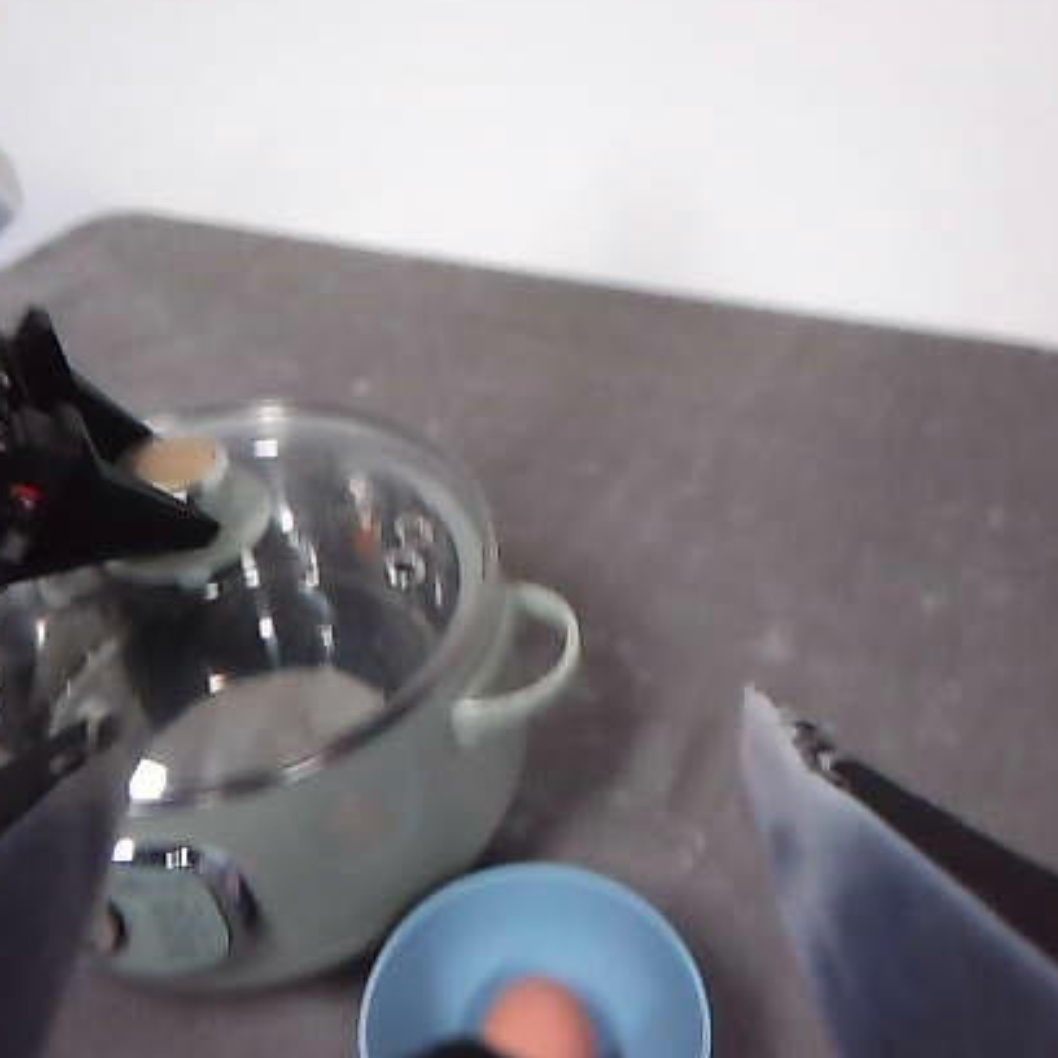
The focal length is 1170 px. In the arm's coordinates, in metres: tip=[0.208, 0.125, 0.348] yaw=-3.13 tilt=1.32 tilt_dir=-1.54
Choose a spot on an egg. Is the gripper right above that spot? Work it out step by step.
Egg: pixel (535, 1025)
Going straight down, the gripper lands: below the image
Error right in the image ≈ 0.016 m
Error up in the image ≈ 0.138 m
Image right, in the arm's axes = (cos(yaw), sin(yaw)) = (cos(-3.13), sin(-3.13)) = (-1.000, -0.012)
Image up, in the arm's axes = (-sin(yaw), cos(yaw)) = (0.012, -1.000)
Move = error right × image right + error up × image up = 0.016 × (-1.000, -0.012) + 0.138 × (0.012, -1.000) = (-0.014, -0.138) m
Goal = tip + move = (0.208, 0.125) + (-0.014, -0.138) = (0.194, -0.013) m
Distance to move = √((-0.014)² + (-0.138)²) = 0.139 m
Lined up (within 0.02 m)? 0.139 ≥ 0.02, so no
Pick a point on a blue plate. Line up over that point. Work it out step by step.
Blue plate: pixel (501, 924)
Going straight down, the gripper lands: below the image
Error right in the image ≈ 0.006 m
Error up in the image ≈ 0.180 m
Image right, in the arm's axes = (cos(yaw), sin(yaw)) = (cos(-3.13), sin(-3.13)) = (-1.000, -0.012)
Image up, in the arm's axes = (-sin(yaw), cos(yaw)) = (0.012, -1.000)
Move = error right × image right + error up × image up = 0.006 × (-1.000, -0.012) + 0.180 × (0.012, -1.000) = (-0.004, -0.180) m
Goal = tip + move = (0.208, 0.125) + (-0.004, -0.180) = (0.204, -0.055) m
Distance to move = √((-0.004)² + (-0.180)²) = 0.180 m
Already lined up (within 0.02 m)? 0.180 ≥ 0.02, so no
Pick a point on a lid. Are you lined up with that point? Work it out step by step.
Lid: pixel (258, 652)
Going straight down, the gripper lands: below the image
Error right in the image ≈ -0.107 m
Error up in the image ≈ 0.328 m
Image right, in the arm's axes = (cos(yaw), sin(yaw)) = (cos(-3.13), sin(-3.13)) = (-1.000, -0.012)
Image up, in the arm's axes = (-sin(yaw), cos(yaw)) = (0.012, -1.000)
Move = error right × image right + error up × image up = -0.107 × (-1.000, -0.012) + 0.328 × (0.012, -1.000) = (0.111, -0.327) m
Goal = tip + move = (0.208, 0.125) + (0.111, -0.327) = (0.319, -0.202) m
Distance to move = √(0.111² + (-0.327)²) = 0.345 m
Lined up (within 0.02 m)? 0.345 ≥ 0.02, so no
